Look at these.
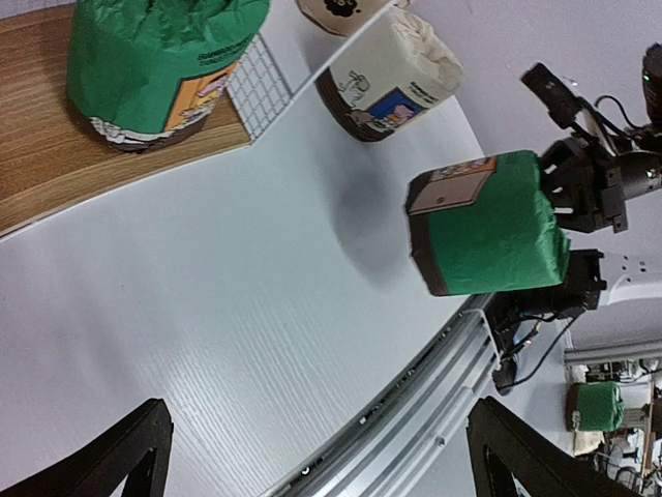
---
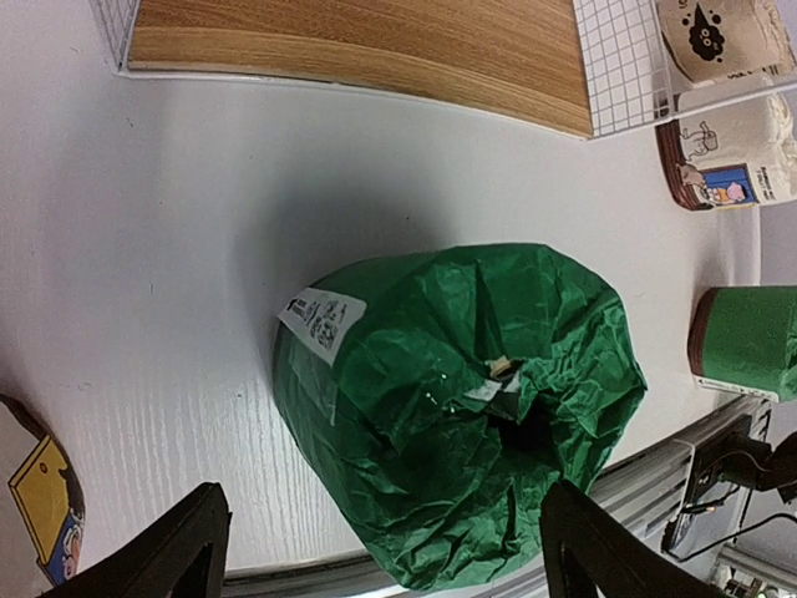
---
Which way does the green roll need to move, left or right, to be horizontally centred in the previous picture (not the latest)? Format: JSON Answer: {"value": "left"}
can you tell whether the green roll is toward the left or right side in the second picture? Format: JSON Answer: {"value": "right"}
